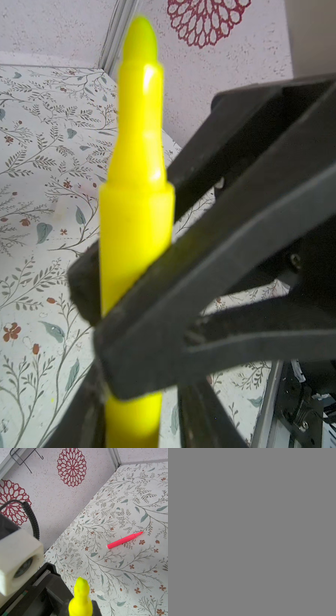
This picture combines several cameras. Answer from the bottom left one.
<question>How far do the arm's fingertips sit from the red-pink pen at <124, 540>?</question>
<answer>12.4 in from the fingertips.</answer>
